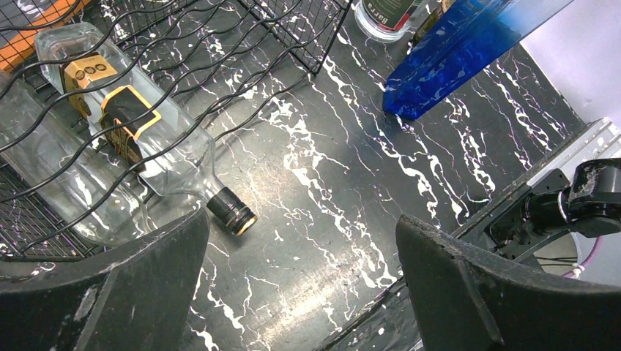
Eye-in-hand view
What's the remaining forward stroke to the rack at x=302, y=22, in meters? 0.41
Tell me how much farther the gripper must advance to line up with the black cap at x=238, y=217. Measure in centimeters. 9
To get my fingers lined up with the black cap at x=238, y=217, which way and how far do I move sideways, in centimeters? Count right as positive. -6
